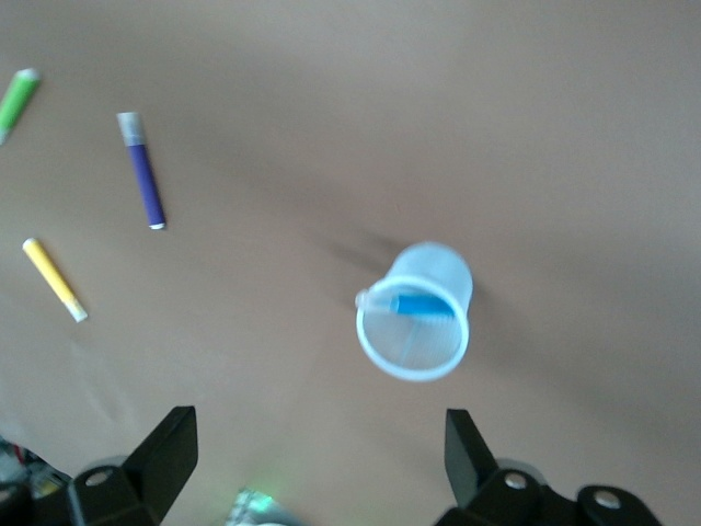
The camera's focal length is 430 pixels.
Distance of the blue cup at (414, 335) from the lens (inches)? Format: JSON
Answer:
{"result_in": 16.0}
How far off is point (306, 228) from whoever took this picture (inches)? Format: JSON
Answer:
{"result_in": 17.5}
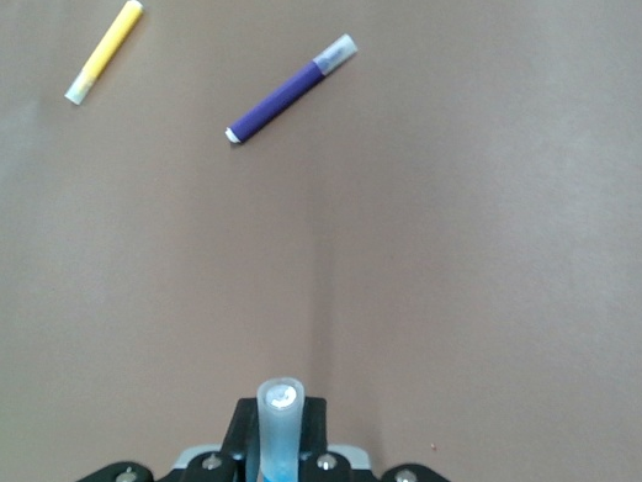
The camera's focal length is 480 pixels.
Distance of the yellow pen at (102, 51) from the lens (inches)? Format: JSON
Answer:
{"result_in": 20.5}
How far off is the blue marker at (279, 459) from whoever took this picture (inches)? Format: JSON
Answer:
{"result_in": 5.9}
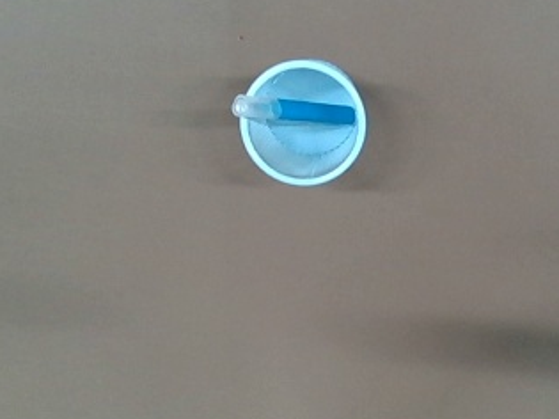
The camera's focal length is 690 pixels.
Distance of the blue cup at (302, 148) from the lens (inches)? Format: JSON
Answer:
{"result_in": 23.3}
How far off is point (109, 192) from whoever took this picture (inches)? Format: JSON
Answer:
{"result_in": 24.8}
